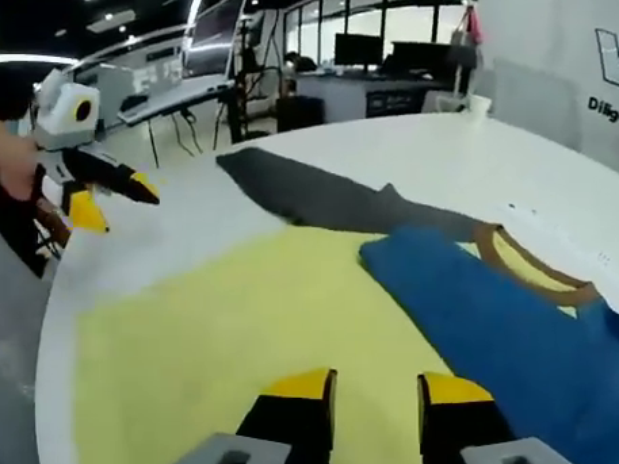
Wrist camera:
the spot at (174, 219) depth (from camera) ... 348 mm
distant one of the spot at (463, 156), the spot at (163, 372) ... the spot at (463, 156)
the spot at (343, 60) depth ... 2409 mm
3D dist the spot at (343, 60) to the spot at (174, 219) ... 2672 mm
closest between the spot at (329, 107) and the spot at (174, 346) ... the spot at (174, 346)
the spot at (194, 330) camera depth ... 201 mm
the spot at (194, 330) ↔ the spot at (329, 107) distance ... 2442 mm
